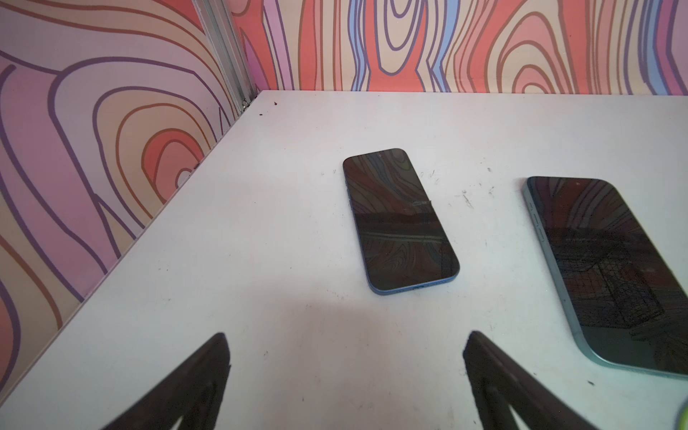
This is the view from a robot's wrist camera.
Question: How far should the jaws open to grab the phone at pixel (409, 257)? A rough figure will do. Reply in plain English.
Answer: roughly 0.07 m

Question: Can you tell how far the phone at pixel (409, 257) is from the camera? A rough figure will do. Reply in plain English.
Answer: That's 0.19 m.

